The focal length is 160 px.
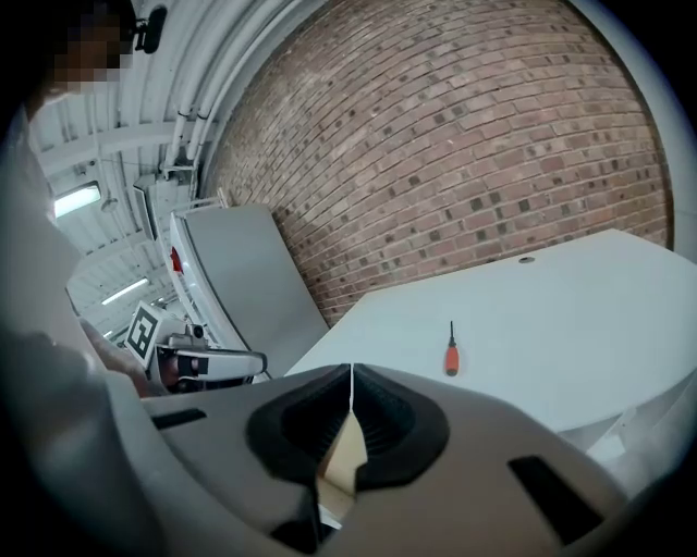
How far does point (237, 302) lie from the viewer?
696mm

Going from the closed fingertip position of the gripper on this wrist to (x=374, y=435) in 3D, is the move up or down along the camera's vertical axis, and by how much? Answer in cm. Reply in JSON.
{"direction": "down", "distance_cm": 3.6}

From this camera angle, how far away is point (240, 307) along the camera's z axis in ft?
2.295

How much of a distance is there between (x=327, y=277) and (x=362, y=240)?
34.8 centimetres

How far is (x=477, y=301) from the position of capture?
0.394 metres

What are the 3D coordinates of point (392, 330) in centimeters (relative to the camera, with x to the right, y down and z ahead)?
(12.4, 14.2, 47.6)

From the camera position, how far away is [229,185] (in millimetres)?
1187

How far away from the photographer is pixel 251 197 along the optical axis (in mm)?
1092

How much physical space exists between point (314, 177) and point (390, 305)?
75.6 centimetres

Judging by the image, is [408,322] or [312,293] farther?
[312,293]

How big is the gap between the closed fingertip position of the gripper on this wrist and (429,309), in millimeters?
455

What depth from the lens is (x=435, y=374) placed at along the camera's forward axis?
10.58 inches

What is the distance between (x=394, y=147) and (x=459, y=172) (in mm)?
275

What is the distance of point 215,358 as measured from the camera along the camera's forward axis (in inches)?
5.57

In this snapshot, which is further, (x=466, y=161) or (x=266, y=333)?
(x=266, y=333)

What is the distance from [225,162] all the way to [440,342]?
199.8 cm

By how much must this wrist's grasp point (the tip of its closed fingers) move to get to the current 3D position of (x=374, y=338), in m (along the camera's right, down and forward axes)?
(0.075, 0.115, 0.370)

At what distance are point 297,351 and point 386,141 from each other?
1133 millimetres

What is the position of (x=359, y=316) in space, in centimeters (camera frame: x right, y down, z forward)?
(3.6, 13.8, 67.1)

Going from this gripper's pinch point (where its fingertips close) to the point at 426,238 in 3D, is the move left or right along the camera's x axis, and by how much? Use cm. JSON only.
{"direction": "right", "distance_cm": 32.6}

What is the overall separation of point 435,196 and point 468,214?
150 millimetres

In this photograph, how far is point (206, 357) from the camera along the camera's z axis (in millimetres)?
137

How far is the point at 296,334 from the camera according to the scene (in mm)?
912

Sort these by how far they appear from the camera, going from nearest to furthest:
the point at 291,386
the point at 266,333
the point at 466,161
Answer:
the point at 291,386
the point at 466,161
the point at 266,333

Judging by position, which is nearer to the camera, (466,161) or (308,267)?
(466,161)

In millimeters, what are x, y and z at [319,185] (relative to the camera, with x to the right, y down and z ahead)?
(-166, -514, 788)

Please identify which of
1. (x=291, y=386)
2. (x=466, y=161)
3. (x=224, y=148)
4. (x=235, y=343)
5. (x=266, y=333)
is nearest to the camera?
(x=291, y=386)
